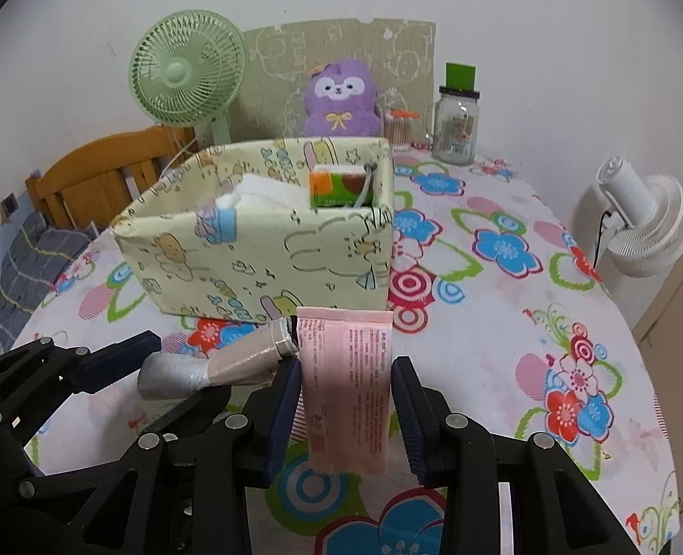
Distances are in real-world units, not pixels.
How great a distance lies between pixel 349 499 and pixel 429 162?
501 millimetres

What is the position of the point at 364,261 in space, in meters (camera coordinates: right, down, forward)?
(0.012, -0.009, 0.162)

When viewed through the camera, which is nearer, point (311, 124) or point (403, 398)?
point (403, 398)

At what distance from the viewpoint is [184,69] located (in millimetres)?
325

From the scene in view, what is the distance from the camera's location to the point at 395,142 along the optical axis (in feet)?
1.727

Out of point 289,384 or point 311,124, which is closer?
point 289,384

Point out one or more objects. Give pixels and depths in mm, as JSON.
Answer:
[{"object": "cloth", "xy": [261, 194], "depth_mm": 233}, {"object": "purple plush", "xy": [343, 100], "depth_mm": 456}, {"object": "orange-green tissue pack", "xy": [341, 189], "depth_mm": 239}, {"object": "fabric storage box", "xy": [271, 245], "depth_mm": 159}, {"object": "flowered tablecloth", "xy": [516, 298], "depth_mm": 227}, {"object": "pink flat packet", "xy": [348, 384], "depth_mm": 114}]

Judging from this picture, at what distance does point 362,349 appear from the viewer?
113mm

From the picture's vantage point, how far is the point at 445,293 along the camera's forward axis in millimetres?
235

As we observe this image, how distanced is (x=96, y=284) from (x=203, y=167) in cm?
19.9

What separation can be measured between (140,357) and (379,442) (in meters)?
0.128

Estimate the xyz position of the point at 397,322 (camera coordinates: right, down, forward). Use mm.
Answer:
(42, 33, 216)

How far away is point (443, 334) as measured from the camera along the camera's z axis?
0.204 metres

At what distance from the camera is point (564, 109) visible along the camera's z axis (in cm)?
45.7

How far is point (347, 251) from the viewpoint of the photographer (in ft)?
0.519

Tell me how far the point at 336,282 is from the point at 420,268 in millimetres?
115

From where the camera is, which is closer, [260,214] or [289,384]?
[289,384]

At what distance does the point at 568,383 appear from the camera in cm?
15.9
